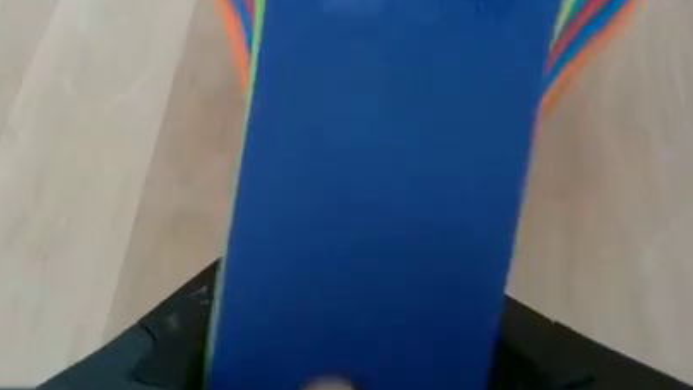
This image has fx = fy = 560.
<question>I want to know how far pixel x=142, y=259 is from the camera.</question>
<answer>132 mm</answer>
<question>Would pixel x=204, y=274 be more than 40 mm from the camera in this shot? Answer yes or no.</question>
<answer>yes</answer>
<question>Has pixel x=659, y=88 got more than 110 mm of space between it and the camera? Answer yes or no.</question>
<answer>yes</answer>
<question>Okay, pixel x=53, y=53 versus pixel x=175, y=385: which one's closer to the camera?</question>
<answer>pixel x=175, y=385</answer>
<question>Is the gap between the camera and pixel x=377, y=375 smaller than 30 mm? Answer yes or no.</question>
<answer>no</answer>
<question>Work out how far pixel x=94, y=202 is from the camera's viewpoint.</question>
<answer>138 mm</answer>
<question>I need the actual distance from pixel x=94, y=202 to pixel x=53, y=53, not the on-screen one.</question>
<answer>56 mm</answer>
